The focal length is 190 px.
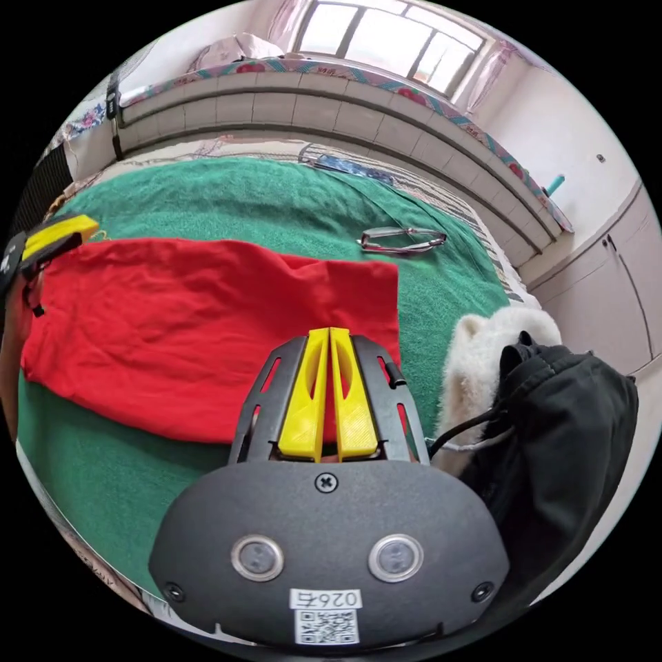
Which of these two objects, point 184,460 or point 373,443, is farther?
point 184,460

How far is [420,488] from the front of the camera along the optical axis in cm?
4.1

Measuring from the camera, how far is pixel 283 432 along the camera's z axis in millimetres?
64

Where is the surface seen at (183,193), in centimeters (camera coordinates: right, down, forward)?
(-24.3, -22.8, 20.6)

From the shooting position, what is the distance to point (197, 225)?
197 millimetres

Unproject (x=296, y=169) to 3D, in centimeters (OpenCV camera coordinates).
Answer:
(-6.5, -29.3, 26.9)

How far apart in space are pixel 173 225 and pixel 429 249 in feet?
1.28

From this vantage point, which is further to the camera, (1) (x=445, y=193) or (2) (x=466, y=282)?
(1) (x=445, y=193)

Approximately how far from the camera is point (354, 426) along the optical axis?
66mm

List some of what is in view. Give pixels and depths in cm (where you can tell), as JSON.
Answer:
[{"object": "pants", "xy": [172, 324]}, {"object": "black bag", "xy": [565, 427]}, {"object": "blanket", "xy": [242, 201], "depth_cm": 22.4}]

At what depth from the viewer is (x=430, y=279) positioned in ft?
0.81

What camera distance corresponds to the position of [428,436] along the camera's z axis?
16.7 centimetres

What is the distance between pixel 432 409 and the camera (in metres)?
0.18

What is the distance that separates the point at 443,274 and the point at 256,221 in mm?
283

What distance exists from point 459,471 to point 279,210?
36.9 cm

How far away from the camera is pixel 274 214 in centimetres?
23.2

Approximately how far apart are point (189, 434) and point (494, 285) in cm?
47.1

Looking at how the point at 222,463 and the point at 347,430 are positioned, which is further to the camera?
the point at 222,463
